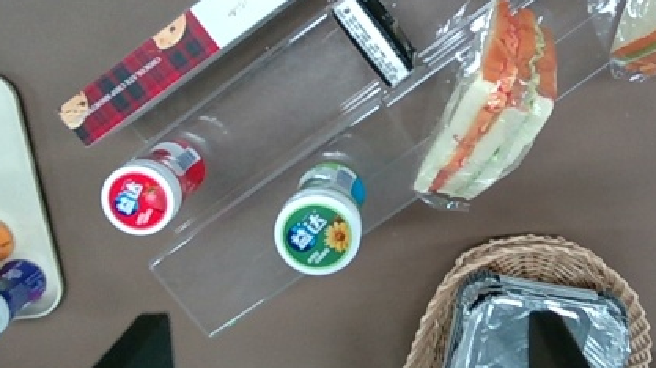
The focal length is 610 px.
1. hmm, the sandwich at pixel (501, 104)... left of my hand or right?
right
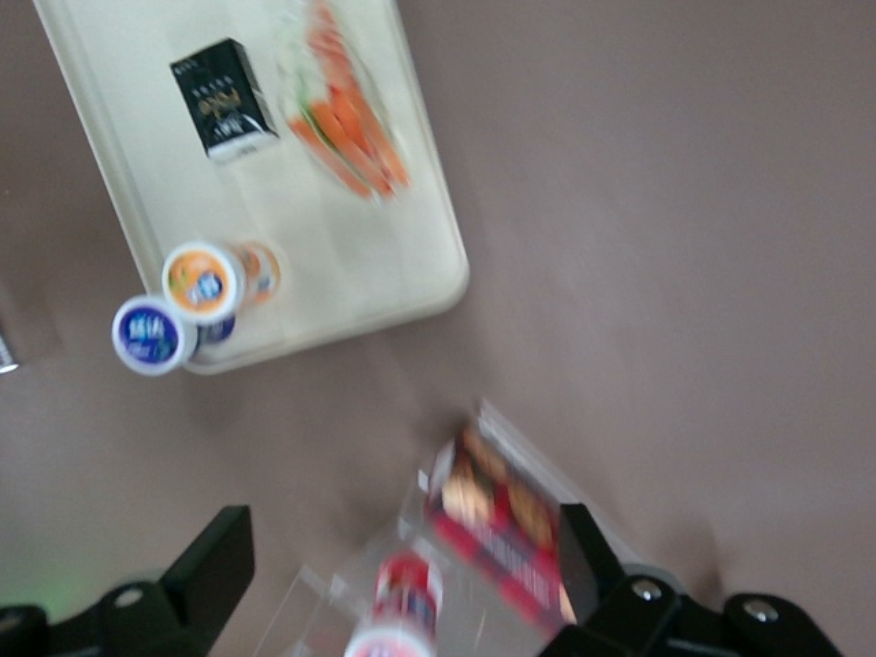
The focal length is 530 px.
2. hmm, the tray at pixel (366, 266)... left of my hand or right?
left
